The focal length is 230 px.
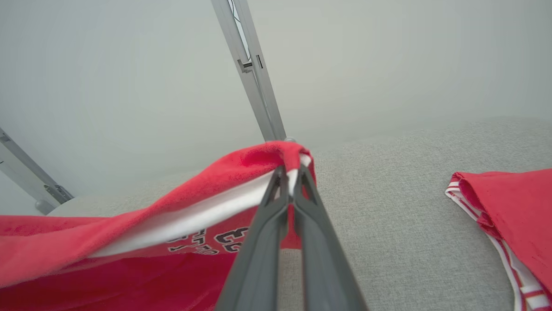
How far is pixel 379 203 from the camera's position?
0.28 meters

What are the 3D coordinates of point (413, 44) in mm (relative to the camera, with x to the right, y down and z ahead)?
(337, -271, 541)

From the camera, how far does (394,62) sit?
0.57 meters

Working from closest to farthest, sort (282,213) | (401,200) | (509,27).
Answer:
1. (282,213)
2. (401,200)
3. (509,27)

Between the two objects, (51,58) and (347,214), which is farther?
(51,58)

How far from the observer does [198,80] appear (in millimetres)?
658

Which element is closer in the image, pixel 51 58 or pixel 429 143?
pixel 429 143

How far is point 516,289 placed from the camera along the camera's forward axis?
0.17 meters

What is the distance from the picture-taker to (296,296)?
8.80 inches

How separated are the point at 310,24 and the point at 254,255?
597 millimetres

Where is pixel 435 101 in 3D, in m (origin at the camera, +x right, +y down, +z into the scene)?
(0.442, -0.150, 0.614)

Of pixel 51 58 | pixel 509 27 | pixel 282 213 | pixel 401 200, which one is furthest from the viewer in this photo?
pixel 51 58

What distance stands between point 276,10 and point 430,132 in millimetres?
431

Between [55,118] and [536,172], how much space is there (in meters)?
1.20

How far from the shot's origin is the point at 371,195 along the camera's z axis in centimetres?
29.9

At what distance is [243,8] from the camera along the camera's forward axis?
54.0cm

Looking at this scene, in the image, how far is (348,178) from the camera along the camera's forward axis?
0.34 metres

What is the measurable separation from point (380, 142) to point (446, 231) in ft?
0.64

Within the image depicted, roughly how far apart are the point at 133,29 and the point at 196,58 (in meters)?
0.17

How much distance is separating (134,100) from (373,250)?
2.539 ft

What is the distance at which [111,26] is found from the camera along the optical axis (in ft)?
1.95

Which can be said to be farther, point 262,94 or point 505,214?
point 262,94

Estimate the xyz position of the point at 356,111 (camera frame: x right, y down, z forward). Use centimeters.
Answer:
(23.6, -12.8, 65.9)
